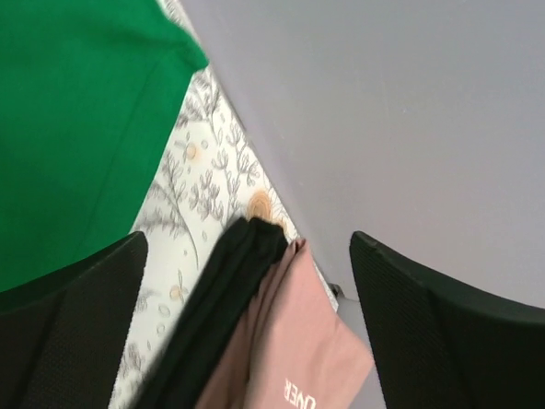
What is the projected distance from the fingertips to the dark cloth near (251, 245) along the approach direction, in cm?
About 6.5 cm along the axis.
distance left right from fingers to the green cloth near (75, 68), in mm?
80 mm to the left to line up with the green cloth near (75, 68).
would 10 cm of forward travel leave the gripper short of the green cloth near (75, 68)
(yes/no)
no
